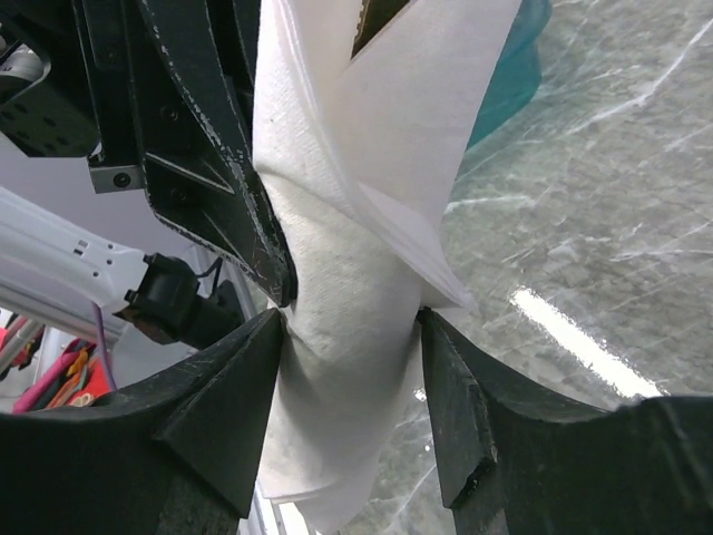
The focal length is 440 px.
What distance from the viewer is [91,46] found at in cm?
13.9

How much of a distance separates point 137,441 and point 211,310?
527 millimetres

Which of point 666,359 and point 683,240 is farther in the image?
point 683,240

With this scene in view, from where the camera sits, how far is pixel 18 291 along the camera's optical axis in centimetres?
71.7

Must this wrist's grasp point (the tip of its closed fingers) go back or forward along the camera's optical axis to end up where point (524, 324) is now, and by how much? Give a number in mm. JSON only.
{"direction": "forward", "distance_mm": 199}

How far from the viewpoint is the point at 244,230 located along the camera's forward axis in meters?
0.133

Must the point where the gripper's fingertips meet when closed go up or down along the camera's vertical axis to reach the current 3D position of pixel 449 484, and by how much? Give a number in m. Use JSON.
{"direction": "down", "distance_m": 0.032}

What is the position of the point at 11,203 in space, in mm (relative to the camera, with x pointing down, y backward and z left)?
(-58, -405, 330)

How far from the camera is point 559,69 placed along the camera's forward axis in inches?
18.60

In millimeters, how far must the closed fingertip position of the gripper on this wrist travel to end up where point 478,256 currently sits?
285

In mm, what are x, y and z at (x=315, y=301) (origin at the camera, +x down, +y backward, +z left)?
(10, -123, 14)

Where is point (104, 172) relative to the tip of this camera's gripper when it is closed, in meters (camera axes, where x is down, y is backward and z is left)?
(-0.053, -0.014, 0.093)

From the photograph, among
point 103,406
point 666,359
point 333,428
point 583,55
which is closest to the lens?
point 103,406

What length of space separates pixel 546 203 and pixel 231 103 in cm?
33.2

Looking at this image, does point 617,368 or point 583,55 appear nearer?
point 617,368

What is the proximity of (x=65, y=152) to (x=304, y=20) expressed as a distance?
0.224m

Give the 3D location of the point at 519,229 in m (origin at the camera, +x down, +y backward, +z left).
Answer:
(-0.033, -0.397, -0.141)

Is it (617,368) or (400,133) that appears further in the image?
(617,368)

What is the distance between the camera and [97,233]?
74.0 cm

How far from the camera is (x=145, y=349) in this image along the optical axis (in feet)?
2.386

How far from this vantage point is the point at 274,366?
13.7 centimetres

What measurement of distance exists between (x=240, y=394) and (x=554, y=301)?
0.983 ft

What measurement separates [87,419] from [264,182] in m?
0.081

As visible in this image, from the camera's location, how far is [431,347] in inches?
4.93

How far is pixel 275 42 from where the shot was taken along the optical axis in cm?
9.3

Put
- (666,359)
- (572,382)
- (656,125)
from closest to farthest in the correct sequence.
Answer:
(666,359), (572,382), (656,125)

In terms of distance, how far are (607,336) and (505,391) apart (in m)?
0.269
